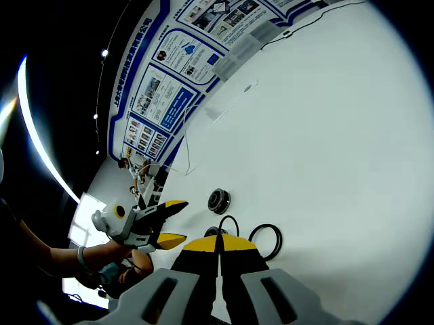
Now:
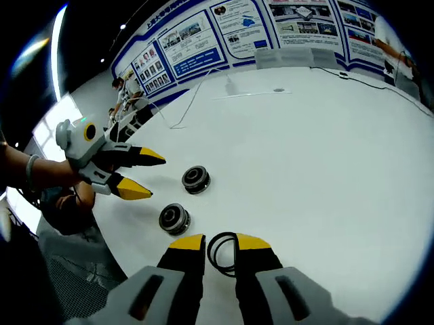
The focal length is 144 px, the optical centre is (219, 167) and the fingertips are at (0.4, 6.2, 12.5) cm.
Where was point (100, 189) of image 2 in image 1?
[146, 249]
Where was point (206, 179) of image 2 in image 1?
[226, 196]
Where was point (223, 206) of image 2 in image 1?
[247, 209]
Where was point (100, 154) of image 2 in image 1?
[136, 223]
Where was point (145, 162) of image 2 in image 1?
[173, 212]
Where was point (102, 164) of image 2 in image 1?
[141, 231]
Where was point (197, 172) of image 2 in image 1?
[216, 195]
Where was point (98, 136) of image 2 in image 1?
[128, 211]
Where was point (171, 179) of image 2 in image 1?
[201, 212]
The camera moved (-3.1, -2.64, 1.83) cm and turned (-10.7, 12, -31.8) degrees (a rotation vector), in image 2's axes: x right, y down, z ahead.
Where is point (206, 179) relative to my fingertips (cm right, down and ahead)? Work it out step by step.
Same point in image 1: (226, 196)
Lens distortion: small
Without the rotation = (226, 196) rotated by (10.7, -12, 31.8) degrees = (188, 161)
Shift in x = 188 - 206 = -18 px
Pixels from centre = 188 - 219 = -31 px
Depth = (focal length * move right - pixels from centre * move ahead) / shift = (144 * (-3.1) - (-31) * 1.83) / (-18) = (-446.4 - (-56.73)) / (-18) = -389.67 / (-18) = 21.6 cm
Right of the camera = (x - centre x) * depth / focal length = (206 - 219) * 21.6 / 144 = -2.0 cm
Down from the camera = (y - centre y) * depth / focal length = (179 - 167) * 21.6 / 144 = 1.8 cm
Offset = (right, down, depth) - fingertips = (-2.0, 1.8, 21.6) - (0.4, 6.2, 12.5) = (-2.4, -4.4, 9.1) cm
Would closing now pinch that exact spot? no
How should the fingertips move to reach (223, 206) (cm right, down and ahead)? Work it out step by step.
Same point in image 1: (247, 209)
Lens distortion: small
Without the rotation = (247, 209) rotated by (10.7, -12, 31.8) degrees = (199, 182)
Shift in x = 199 - 223 = -24 px
Pixels from centre = 199 - 219 = -20 px
Depth = (focal length * move right - pixels from centre * move ahead) / shift = (144 * (-3.1) - (-20) * 1.83) / (-24) = (-446.4 - (-36.6)) / (-24) = -409.8 / (-24) = 17.1 cm
Right of the camera: about 0.5 cm
Down from the camera: about 4.8 cm
Offset = (right, down, depth) - fingertips = (0.5, 4.8, 17.1) - (0.4, 6.2, 12.5) = (0.1, -1.4, 4.6) cm
Would closing now pinch that exact spot? no
